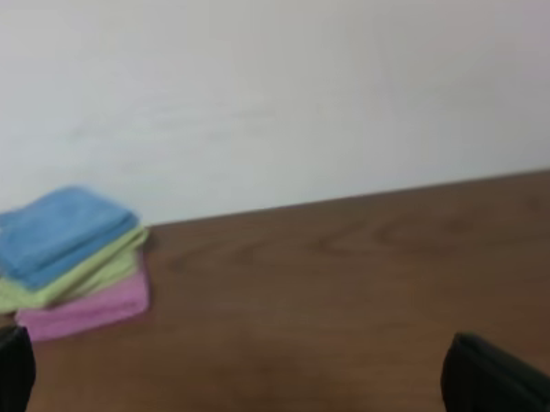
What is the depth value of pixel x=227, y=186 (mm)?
Close to 714 millimetres.
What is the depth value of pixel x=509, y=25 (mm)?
Close to 679 millimetres.
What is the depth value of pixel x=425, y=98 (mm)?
Close to 708 millimetres.
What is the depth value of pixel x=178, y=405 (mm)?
Close to 441 millimetres.
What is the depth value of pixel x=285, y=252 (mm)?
Close to 628 millimetres.
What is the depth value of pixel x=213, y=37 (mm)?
Close to 605 millimetres.
